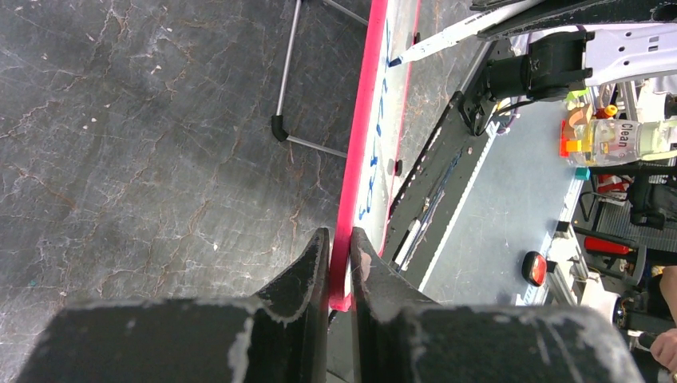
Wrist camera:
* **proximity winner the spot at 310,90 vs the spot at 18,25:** the spot at 18,25
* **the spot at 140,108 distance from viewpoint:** 0.257 m
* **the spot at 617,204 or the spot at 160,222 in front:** the spot at 160,222
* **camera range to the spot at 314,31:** 0.352 m
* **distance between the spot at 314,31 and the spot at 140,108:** 0.185 m
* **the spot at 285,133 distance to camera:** 0.336 m
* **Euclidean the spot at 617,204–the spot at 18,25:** 5.127 m
